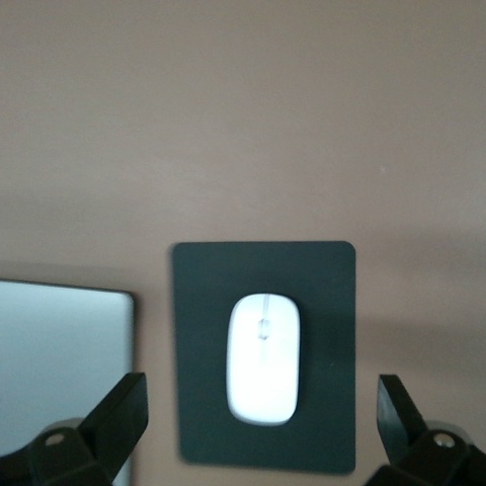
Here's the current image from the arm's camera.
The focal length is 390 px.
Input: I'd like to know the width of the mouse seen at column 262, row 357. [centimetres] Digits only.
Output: 6.0
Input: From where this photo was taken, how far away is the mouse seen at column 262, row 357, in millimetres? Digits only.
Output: 325
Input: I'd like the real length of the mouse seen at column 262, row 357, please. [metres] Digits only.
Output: 0.114
